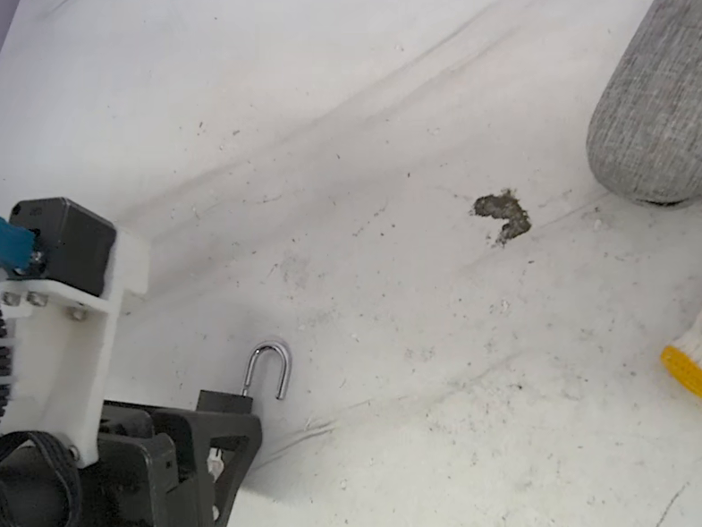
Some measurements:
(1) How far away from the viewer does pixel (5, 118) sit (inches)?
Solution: Somewhere near 22.2 in.
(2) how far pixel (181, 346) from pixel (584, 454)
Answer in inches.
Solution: Roughly 9.4 in in a straight line.
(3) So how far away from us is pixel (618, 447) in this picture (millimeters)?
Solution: It's roughly 232 mm from the lens.
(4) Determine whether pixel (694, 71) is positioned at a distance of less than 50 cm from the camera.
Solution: Yes.
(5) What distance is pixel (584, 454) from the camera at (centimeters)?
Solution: It's 23.7 cm away.
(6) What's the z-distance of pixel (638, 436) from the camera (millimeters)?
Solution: The camera is 230 mm from pixel (638, 436).
